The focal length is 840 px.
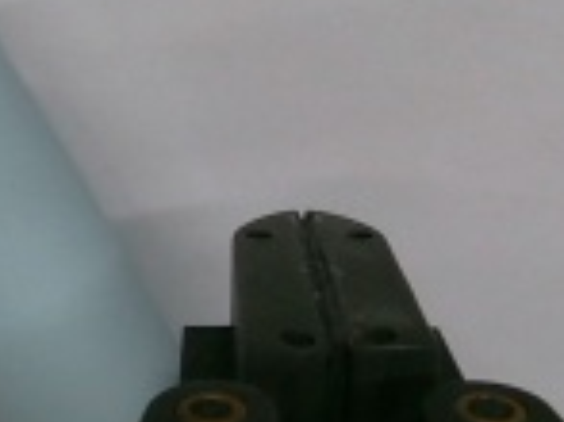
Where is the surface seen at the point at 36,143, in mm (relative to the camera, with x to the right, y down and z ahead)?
(-32, -8, 107)

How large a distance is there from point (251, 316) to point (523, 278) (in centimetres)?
6.4

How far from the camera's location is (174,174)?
0.135 m

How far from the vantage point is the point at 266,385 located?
78 mm

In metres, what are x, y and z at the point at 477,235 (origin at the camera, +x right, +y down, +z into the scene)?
(0.031, 0.004, 0.136)

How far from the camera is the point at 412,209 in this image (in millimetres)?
136

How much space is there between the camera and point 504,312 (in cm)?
13.2

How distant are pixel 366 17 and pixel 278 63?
0.018 metres

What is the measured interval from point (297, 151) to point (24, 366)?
6.0 cm

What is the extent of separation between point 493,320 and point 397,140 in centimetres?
3.3

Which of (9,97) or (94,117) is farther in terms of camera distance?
(94,117)

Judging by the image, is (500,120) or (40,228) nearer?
(40,228)

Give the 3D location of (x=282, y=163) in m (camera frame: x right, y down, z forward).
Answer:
(0.000, -0.008, 0.137)

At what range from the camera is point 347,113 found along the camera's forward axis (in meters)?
0.141

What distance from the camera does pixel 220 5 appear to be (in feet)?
0.479

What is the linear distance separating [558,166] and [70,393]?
89mm

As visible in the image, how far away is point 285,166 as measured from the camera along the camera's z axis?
13.7 centimetres

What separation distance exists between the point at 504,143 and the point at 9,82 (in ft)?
0.261

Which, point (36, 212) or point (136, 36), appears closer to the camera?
point (36, 212)

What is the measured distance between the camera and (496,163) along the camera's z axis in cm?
14.0

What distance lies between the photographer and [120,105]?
13.8 cm
